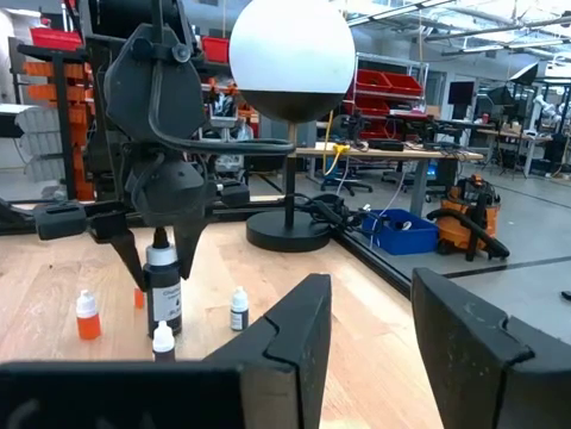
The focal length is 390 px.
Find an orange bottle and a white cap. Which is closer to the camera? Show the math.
Orange bottle: at (88, 317), depth: about 38.1 cm
White cap: at (162, 334), depth: about 34.0 cm
Depths: 34.0 < 38.1
Closer: white cap
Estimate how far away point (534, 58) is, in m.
5.38
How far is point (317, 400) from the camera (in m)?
0.08
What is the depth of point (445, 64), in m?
5.35
